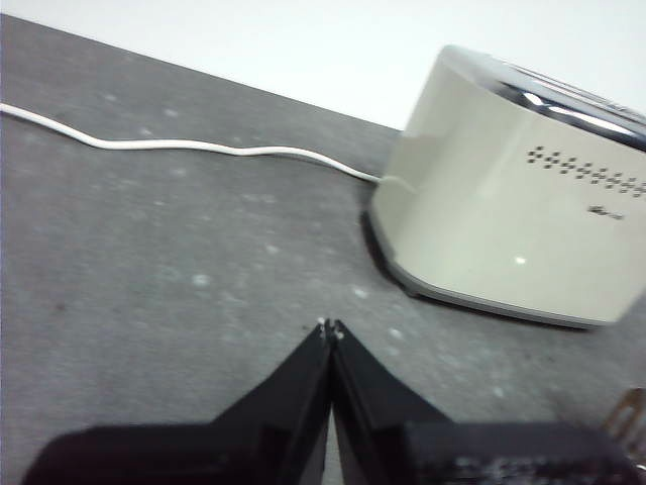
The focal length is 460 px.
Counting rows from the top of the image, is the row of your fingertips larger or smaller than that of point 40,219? Larger.
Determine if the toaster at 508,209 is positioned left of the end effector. No.
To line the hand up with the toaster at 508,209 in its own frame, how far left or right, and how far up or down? 0.127m to the right, 0.021m down.
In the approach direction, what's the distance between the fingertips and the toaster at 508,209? 0.203m.
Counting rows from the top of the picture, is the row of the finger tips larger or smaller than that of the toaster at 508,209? Larger.
